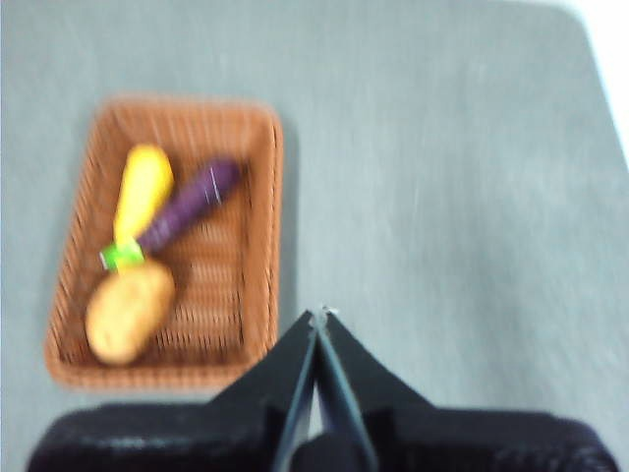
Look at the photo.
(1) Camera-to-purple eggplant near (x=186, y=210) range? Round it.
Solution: 17 in
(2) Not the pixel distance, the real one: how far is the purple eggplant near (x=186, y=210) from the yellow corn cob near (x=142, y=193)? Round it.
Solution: 2 in
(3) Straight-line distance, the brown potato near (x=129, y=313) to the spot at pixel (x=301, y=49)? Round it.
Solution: 17 in
